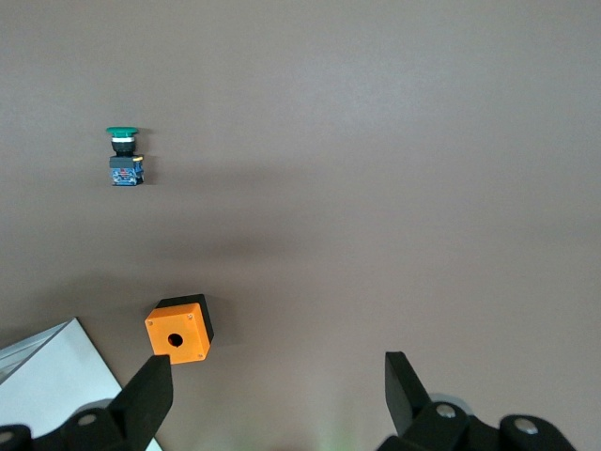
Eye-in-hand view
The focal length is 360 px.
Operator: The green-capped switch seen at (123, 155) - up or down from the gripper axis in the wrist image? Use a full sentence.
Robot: The gripper, to aim squarely at the green-capped switch seen at (123, 155), must move in the image up.
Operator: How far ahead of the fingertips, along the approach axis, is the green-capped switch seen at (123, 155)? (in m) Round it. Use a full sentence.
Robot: Ignoring sideways offset, the green-capped switch seen at (123, 155) is ahead of the fingertips along the tool axis by 0.34 m.
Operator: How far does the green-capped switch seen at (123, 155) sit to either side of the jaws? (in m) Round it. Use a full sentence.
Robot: The lateral offset of the green-capped switch seen at (123, 155) from the gripper fingertips is 0.23 m to the left.
